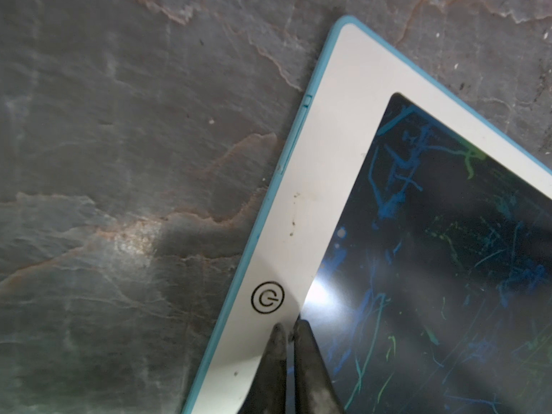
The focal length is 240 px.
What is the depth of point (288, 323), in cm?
9.7
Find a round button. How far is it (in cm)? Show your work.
Pixel: (268, 293)
Opposite edges: (251, 303), (284, 292)
Apparent size = √((284 − 251)² + (303 − 292)²) = 35 px
Actual size ≈ 1.3 cm
Depth = focal length × actual size / apparent size = 240 × 1.3 / 35 = 8.9 cm
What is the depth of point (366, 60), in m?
0.085
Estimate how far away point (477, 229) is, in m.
0.114
